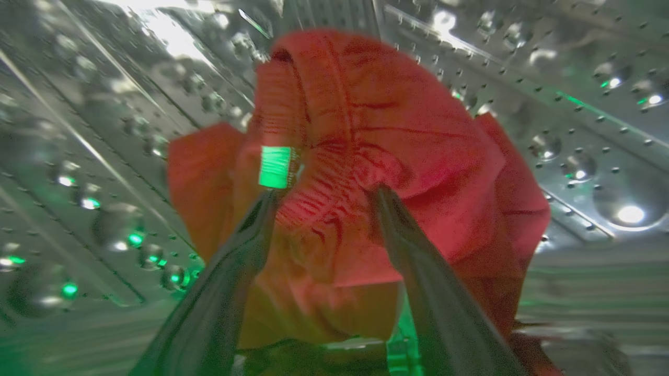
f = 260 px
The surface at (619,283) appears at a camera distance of fifteen inches.
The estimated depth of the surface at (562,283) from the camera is fifteen inches.
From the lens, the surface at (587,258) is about fifteen inches away.
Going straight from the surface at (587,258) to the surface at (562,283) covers two inches.
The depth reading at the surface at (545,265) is fifteen inches.
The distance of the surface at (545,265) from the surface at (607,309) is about five inches.
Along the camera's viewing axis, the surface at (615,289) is fifteen inches out.
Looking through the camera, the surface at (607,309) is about fifteen inches away.
